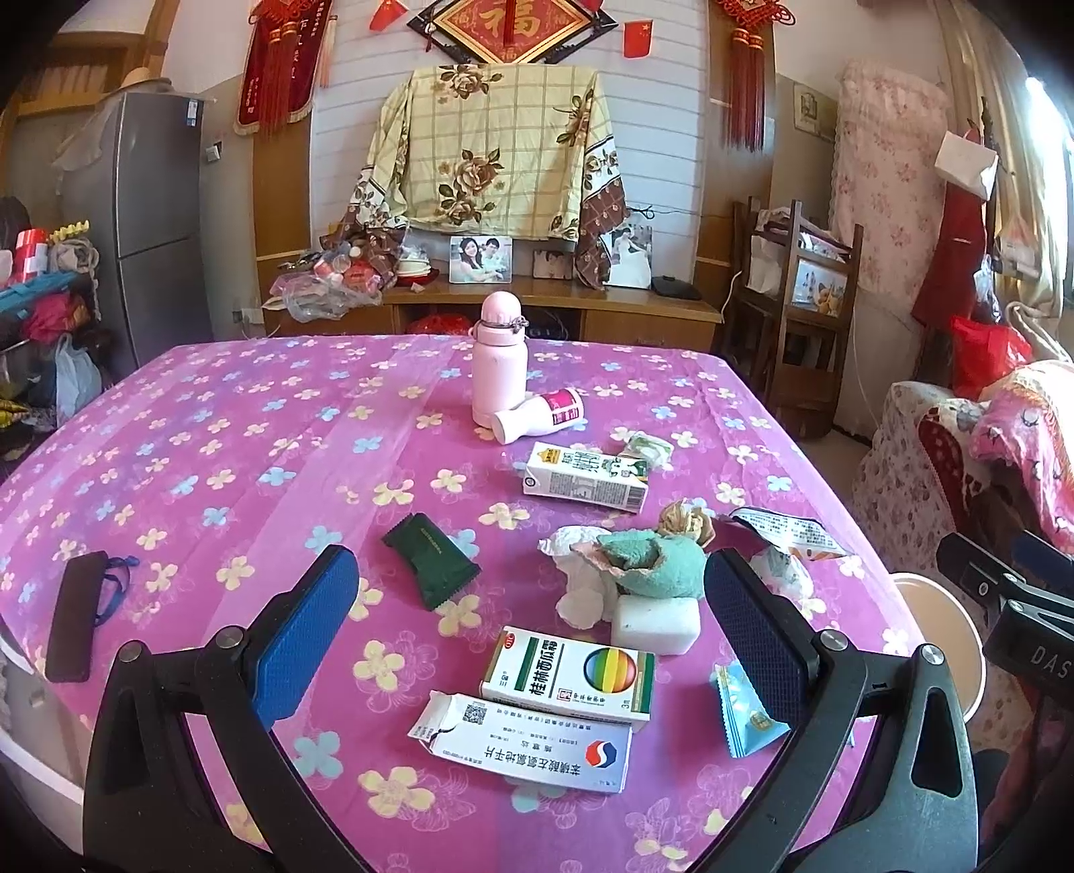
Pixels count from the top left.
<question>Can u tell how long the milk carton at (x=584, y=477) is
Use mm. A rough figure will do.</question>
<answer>118 millimeters</answer>
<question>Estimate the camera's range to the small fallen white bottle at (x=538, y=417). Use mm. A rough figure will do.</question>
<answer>489 millimeters</answer>
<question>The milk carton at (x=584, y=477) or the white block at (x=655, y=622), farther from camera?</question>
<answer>The milk carton</answer>
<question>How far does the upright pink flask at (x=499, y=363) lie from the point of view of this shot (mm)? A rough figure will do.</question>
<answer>477 millimeters</answer>
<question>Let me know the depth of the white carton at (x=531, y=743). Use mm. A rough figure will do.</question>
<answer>189 millimeters</answer>
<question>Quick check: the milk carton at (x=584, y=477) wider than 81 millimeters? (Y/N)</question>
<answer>N</answer>
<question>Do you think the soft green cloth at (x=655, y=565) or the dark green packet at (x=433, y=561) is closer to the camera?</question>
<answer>The soft green cloth</answer>
